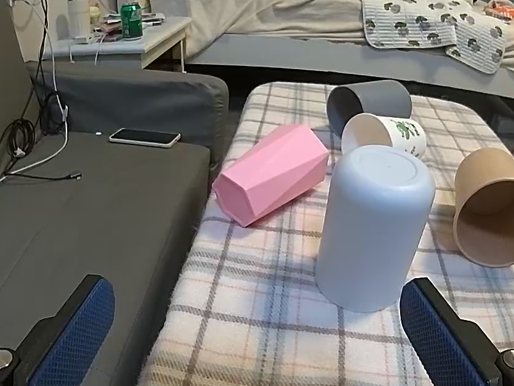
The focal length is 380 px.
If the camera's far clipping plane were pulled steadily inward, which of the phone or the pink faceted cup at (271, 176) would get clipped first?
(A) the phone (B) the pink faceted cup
A
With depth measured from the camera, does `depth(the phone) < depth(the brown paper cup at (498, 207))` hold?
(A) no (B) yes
A
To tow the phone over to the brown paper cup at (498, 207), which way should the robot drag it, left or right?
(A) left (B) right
B
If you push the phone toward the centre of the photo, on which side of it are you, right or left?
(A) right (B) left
B
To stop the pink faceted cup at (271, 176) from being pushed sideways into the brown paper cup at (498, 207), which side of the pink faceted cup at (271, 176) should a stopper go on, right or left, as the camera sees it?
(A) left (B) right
B
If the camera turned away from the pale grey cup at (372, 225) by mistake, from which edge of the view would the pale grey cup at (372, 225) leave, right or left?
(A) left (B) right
B
